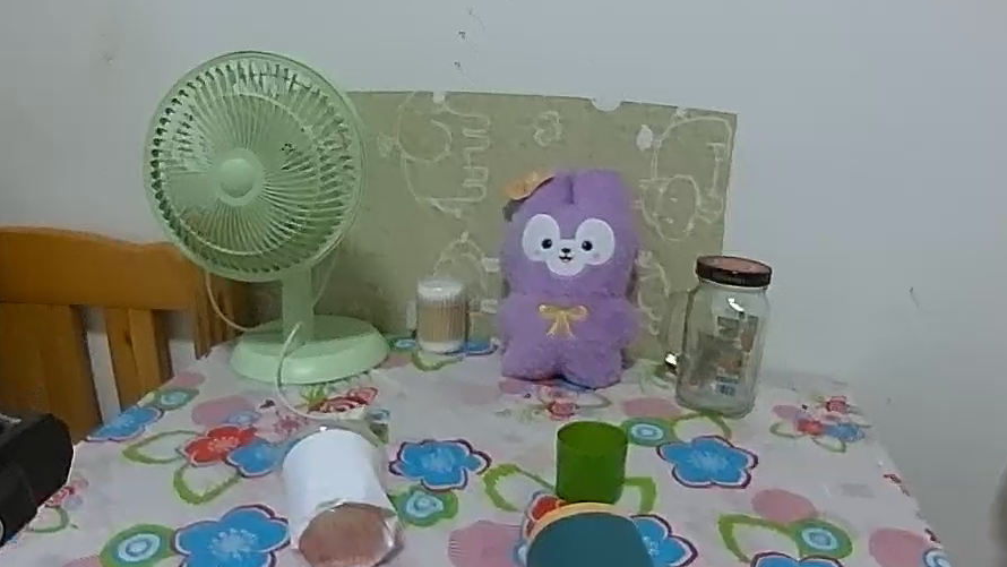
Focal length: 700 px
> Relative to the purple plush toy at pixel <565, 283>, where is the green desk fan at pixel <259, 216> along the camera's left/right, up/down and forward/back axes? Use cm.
left 28.0 / up 5.2 / back 9.5
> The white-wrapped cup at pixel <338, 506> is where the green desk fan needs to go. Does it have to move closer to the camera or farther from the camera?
closer
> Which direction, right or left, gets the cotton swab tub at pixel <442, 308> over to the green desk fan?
left
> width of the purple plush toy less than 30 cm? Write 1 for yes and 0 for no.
1
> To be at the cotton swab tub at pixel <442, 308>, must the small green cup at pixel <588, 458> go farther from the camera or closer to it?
farther
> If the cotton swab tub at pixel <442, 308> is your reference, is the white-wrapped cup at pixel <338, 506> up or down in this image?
down
